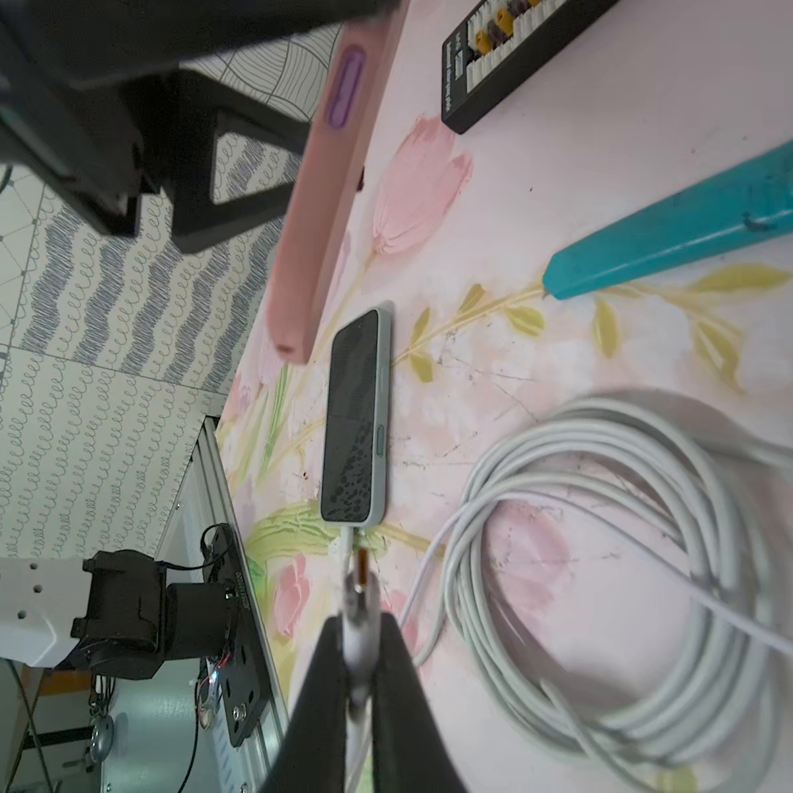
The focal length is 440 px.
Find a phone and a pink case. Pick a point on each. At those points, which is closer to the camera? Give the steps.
Phone: at (354, 460), depth: about 31.8 cm
Pink case: at (345, 119), depth: about 10.1 cm
Compare the depths: 10.1 < 31.8
Answer: pink case
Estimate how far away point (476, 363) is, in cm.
25.8
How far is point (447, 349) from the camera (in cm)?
27.9
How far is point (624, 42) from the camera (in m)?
0.220
